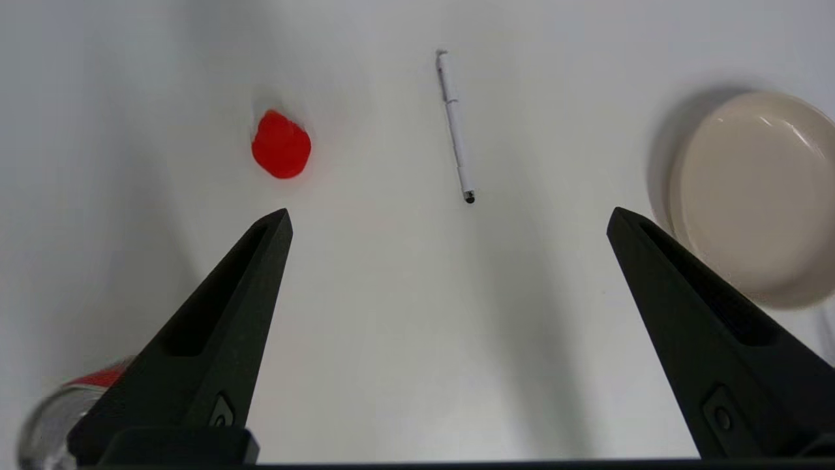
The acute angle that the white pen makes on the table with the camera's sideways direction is 79 degrees.
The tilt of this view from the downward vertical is 10 degrees.
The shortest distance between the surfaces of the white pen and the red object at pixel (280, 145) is 0.124 meters.
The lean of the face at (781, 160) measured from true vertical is 87 degrees.
